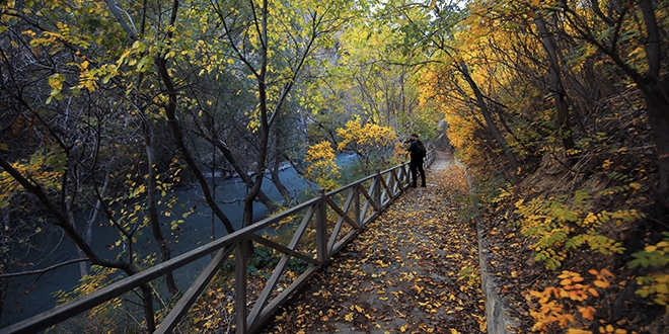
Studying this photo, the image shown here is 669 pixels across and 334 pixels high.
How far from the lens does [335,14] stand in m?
5.13

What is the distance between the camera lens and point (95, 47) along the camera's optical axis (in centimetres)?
453

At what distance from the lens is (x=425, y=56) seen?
250 inches

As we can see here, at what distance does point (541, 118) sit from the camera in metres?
4.67

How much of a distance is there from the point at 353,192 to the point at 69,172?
5.59 meters

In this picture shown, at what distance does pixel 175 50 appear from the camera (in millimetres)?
4305

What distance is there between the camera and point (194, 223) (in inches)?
512

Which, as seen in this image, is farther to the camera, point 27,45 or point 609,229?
point 27,45

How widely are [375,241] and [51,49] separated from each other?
5642 millimetres

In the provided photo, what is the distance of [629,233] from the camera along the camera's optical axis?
214 centimetres

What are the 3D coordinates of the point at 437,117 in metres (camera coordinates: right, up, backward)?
(8.04, 3.84, -21.38)

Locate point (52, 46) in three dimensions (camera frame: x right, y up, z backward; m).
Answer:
(-3.66, 1.57, -3.55)

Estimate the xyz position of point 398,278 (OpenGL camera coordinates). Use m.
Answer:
(0.88, -1.54, -3.76)

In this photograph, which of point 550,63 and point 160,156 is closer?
point 550,63

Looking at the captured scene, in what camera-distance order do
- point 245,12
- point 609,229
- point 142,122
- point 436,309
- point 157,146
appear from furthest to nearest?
point 157,146 > point 245,12 > point 142,122 > point 436,309 > point 609,229

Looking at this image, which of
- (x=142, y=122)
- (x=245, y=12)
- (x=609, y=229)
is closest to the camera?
(x=609, y=229)

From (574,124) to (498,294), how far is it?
306 centimetres

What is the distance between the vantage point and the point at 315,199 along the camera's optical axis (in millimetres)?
3938

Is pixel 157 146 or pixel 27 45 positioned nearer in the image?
pixel 27 45

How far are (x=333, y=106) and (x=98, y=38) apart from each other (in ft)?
39.2

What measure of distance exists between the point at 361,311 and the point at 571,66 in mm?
4324

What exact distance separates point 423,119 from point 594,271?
1822 centimetres

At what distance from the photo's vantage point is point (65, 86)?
15.8ft
